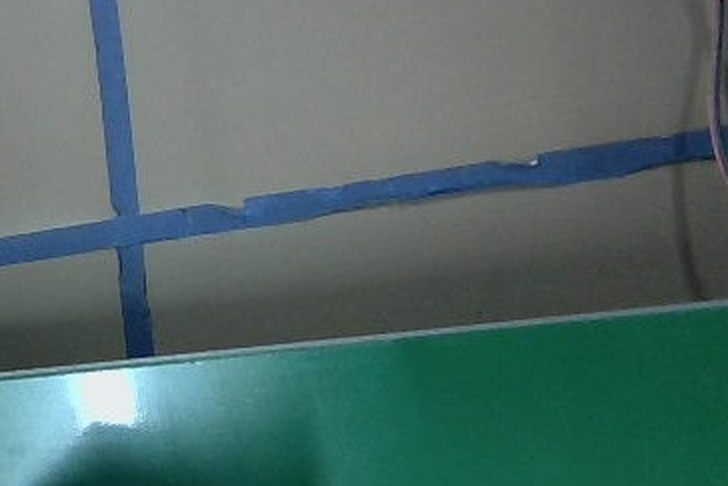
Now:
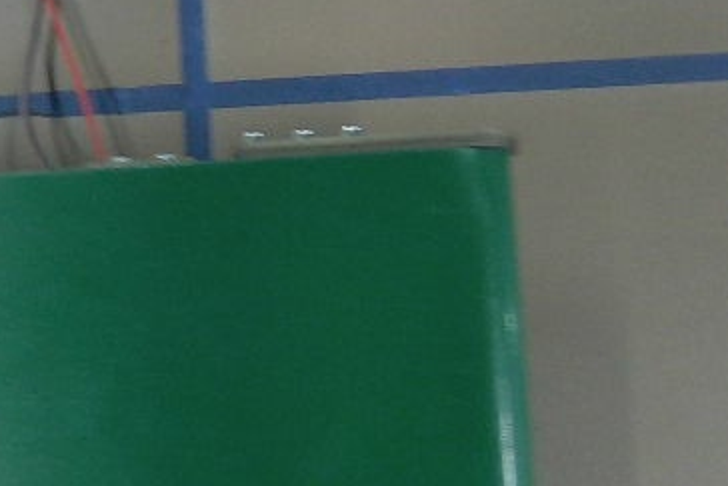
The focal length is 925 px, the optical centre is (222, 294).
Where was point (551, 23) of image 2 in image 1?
out of view
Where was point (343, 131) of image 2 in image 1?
out of view
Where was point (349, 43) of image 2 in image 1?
out of view
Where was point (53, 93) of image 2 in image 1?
out of view
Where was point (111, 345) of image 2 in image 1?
out of view
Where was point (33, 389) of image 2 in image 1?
out of view
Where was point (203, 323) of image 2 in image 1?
out of view
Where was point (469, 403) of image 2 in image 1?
out of view
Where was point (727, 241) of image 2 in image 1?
out of view
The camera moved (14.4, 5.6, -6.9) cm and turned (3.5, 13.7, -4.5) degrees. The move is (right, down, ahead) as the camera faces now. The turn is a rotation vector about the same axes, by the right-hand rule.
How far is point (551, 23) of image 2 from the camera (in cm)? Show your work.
Match in image 1: out of view, so can't triangulate
Depth by eye ~ 33.4 cm
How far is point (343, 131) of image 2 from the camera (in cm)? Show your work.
Match in image 1: out of view, so can't triangulate
Depth by eye ~ 33.7 cm
